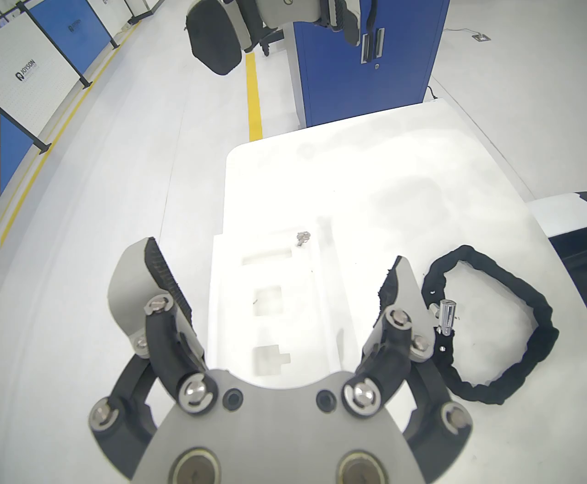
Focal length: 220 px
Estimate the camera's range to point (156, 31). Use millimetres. around 3419mm
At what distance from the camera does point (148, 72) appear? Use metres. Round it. around 2.63m
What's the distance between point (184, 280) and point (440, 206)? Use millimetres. around 1145mm
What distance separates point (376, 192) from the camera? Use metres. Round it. around 0.46m
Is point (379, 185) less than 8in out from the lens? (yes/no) no
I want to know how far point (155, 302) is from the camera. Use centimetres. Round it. around 9cm
